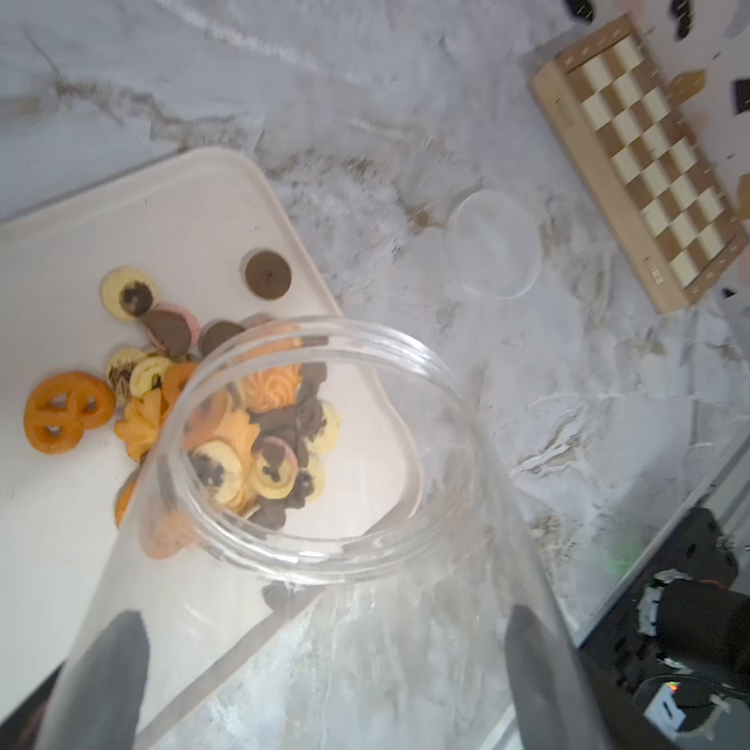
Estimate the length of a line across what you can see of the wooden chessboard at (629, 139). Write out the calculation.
Actual span ≈ 23.6 cm
Edge pixels: (575, 43), (712, 284)
Span in pixels = √((712 - 575)² + (284 - 43)²) = 277 px
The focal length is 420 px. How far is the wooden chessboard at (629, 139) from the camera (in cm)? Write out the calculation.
Distance = focal length × actual span / span in pixels = 420 × 23.6 / 277 = 35.8 cm
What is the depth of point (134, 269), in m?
0.256
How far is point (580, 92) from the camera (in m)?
0.359
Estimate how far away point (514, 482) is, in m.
0.331
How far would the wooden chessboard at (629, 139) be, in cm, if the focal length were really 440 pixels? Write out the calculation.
Distance = focal length × actual span / span in pixels = 440 × 23.6 / 277 = 37.5 cm
